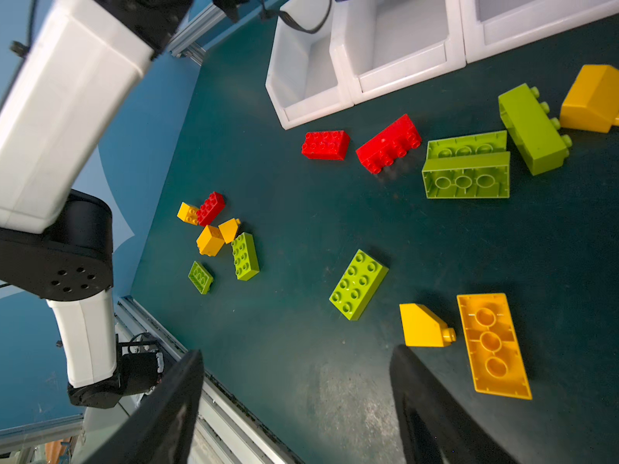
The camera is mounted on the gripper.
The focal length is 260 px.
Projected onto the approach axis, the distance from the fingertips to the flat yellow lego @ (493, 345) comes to 0.075 metres.
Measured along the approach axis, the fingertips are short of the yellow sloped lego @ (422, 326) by 0.097 metres.
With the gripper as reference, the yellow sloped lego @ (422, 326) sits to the right.
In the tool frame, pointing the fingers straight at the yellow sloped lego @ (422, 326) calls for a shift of 0.110 metres right and 0.081 metres down.
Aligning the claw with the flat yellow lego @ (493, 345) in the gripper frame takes 0.150 metres right and 0.076 metres down.
